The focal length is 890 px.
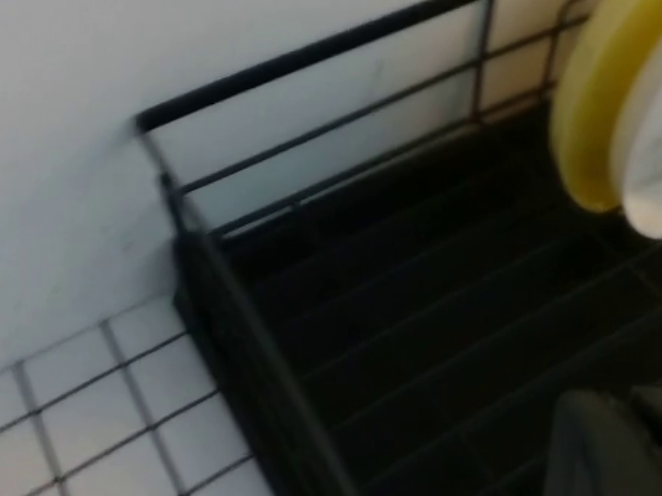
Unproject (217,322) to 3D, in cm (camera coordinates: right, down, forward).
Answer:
(-6.2, 4.1, 48.8)

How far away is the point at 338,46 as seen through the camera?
443 mm

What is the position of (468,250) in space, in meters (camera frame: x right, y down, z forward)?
(0.079, 0.001, 0.520)

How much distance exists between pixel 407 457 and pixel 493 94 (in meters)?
0.228

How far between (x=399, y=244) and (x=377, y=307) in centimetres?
4.6

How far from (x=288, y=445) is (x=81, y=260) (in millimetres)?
148

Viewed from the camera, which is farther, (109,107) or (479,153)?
(479,153)

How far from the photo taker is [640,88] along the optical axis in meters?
0.412

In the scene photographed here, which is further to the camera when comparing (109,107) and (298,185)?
(298,185)

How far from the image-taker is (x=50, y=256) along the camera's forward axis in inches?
17.95

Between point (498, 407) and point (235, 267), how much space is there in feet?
0.556

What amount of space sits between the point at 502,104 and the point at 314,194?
128mm

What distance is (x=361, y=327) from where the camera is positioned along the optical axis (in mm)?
492

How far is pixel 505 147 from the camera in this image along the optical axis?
0.576 metres

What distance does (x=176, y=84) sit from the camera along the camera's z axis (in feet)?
1.339

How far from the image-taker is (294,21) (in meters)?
0.416

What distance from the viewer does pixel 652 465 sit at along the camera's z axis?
0.310ft

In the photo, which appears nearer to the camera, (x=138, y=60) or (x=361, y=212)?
(x=138, y=60)

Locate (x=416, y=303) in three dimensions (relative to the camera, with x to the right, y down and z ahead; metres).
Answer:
(0.047, 0.030, 0.497)

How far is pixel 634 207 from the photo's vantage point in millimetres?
462

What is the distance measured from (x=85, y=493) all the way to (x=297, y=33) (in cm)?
25.9
